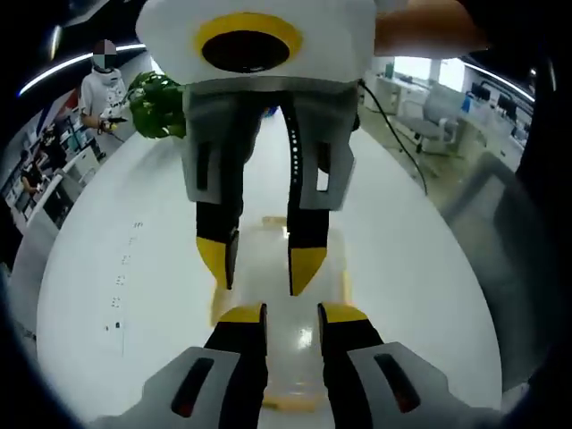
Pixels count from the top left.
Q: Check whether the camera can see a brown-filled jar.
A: Nope.
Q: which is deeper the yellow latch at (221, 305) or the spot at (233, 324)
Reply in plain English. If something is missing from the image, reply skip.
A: The yellow latch at (221, 305) is deeper.
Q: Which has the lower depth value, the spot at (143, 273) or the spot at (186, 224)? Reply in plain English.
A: The spot at (143, 273) is in front.
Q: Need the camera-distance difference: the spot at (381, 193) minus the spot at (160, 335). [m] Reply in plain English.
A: The spot at (381, 193) is farther by 0.168 m.
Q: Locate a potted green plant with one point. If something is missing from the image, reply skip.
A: (154, 105)
